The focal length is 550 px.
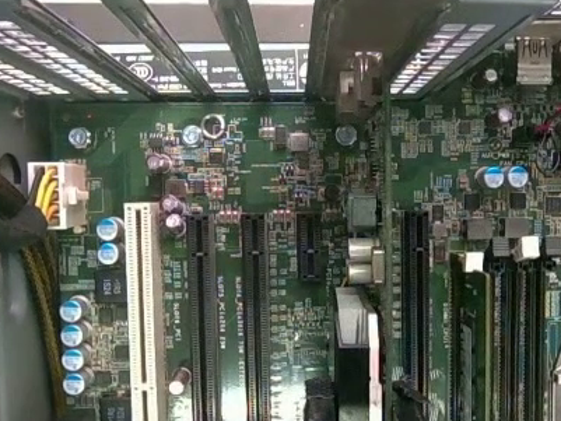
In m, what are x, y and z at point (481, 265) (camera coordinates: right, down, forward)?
(0.075, 0.020, 0.198)

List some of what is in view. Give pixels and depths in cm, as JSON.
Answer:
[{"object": "motherboard", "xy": [269, 206], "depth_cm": 21.3}]

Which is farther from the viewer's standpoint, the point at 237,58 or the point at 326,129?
the point at 326,129

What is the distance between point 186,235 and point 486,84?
128 mm

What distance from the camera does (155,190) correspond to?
0.21 metres

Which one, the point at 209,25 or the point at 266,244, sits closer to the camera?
the point at 209,25

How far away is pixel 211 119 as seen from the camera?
0.701 feet

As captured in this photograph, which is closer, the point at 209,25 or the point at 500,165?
the point at 209,25

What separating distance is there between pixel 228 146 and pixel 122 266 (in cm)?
6.0

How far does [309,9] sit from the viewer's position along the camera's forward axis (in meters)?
0.12

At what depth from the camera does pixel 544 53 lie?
0.19m

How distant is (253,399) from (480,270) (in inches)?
3.91

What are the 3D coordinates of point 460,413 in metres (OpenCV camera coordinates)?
(0.072, 0.081, 0.211)

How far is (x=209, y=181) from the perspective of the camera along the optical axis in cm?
21.4

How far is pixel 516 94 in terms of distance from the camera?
208 millimetres

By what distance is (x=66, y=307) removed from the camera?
20.9 cm

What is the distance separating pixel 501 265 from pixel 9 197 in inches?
6.70

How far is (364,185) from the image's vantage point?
0.21 m
